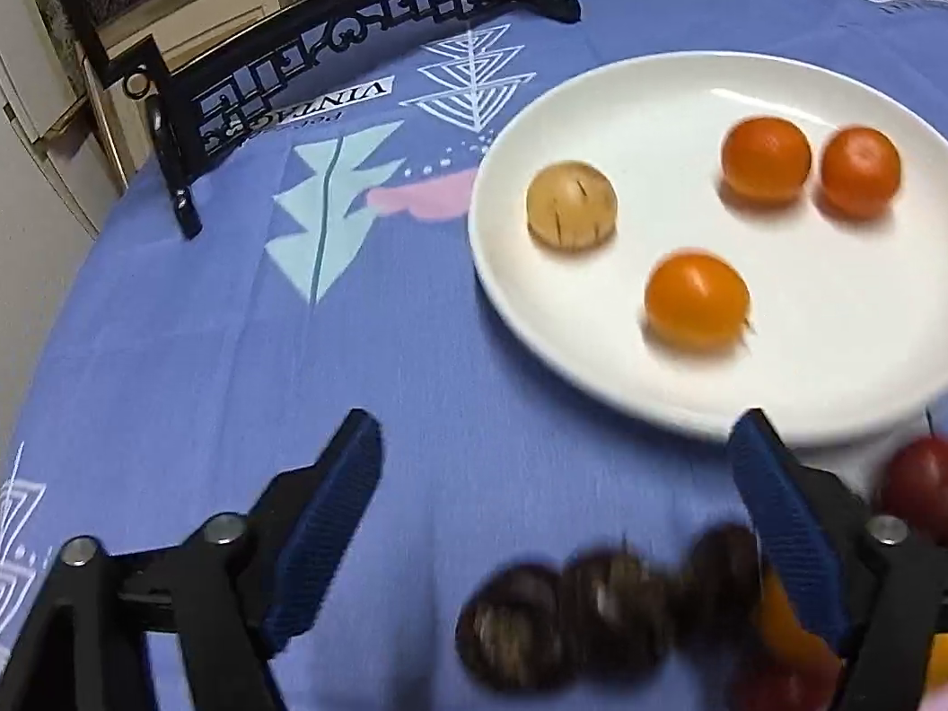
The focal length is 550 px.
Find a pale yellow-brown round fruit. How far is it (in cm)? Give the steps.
Location: (570, 198)
Opposite edges: (526, 203), (616, 209)
Apparent size = √((616 - 526)² + (209 - 203)²) = 90 px
Actual size ≈ 3.9 cm
Depth = focal length · actual size / apparent size = 550 · 3.9 / 90 = 23.8 cm
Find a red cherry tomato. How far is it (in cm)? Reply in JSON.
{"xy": [934, 478], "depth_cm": 13.3}
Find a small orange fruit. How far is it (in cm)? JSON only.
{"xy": [765, 153], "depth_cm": 23.6}
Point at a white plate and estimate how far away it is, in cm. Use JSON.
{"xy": [869, 320], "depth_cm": 20.8}
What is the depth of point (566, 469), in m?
0.192
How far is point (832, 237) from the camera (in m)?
0.242
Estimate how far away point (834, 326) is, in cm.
20.9
